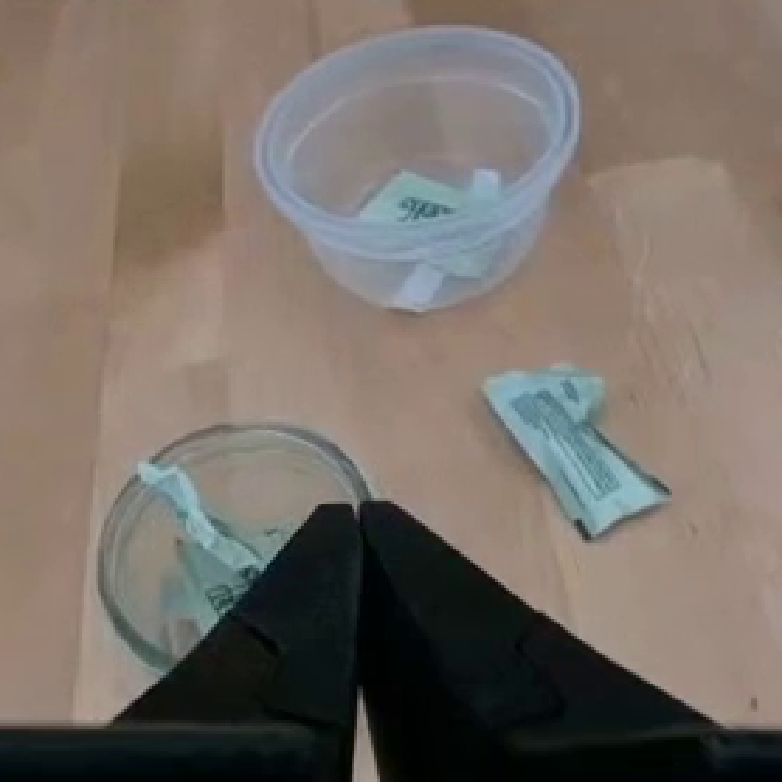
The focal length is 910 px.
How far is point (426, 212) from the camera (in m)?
0.336
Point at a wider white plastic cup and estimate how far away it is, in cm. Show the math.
Position in the image: (445, 102)
Endpoints: (280, 95), (545, 214)
Apparent span = √((545 − 280)² + (214 − 95)²) = 290 px
Physical span ≈ 10.0 cm
Distance from the camera = focal length × physical span / apparent span = 910 × 10.0 / 290 = 31.4 cm
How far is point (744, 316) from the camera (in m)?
0.283
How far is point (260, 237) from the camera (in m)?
0.356
